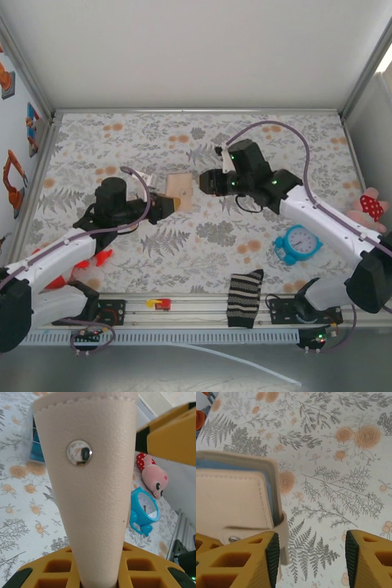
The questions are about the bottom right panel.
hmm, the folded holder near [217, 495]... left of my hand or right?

Left.

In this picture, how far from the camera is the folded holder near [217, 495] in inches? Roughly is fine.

5 in.

